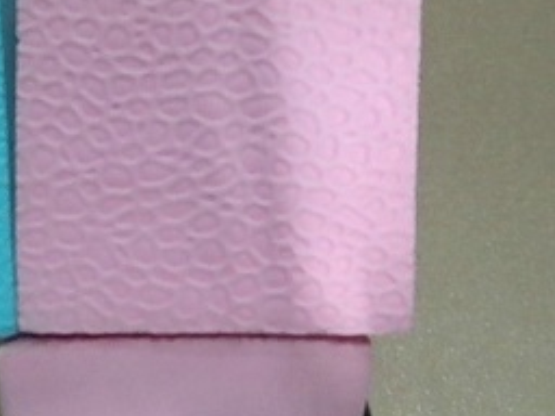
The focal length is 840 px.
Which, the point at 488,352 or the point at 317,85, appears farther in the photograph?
the point at 488,352

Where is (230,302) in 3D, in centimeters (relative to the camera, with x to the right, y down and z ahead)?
(-0.7, 1.4, 12.6)

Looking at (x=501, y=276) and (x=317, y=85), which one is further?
(x=501, y=276)

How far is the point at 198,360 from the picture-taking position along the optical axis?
12.9 cm

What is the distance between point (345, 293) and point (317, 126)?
0.025 m

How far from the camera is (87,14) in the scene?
121 millimetres

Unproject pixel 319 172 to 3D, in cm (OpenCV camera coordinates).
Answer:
(0.6, -0.5, 12.5)

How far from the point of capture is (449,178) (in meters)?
0.190

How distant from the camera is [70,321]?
127 millimetres

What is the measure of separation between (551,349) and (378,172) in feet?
0.305

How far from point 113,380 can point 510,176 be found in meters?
0.104

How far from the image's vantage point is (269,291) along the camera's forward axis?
0.416ft

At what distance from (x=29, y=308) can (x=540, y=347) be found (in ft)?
0.393

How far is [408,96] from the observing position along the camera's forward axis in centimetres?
12.4

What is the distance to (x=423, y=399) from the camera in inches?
7.74

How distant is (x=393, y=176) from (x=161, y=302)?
0.039m

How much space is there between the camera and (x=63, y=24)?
0.399 ft

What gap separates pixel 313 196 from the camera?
0.411 ft

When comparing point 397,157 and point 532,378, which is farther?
point 532,378

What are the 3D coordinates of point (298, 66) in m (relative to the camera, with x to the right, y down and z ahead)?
(0.003, -0.021, 0.123)

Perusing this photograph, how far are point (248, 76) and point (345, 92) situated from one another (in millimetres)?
15
